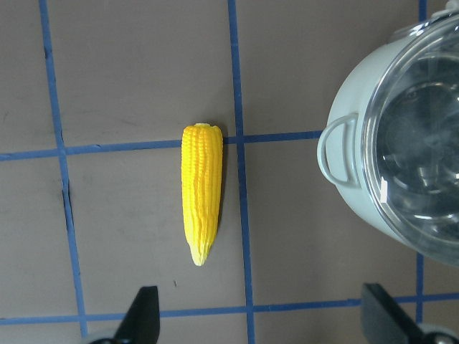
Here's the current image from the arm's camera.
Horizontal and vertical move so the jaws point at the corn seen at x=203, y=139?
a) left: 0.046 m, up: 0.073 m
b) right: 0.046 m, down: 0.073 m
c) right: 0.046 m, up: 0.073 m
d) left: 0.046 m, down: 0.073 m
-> a
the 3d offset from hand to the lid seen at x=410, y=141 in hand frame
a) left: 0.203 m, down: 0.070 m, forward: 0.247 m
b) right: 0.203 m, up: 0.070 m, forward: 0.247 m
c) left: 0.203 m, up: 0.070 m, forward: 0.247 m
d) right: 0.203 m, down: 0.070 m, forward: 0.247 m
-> b
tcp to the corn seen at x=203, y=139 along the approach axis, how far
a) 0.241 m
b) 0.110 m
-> a
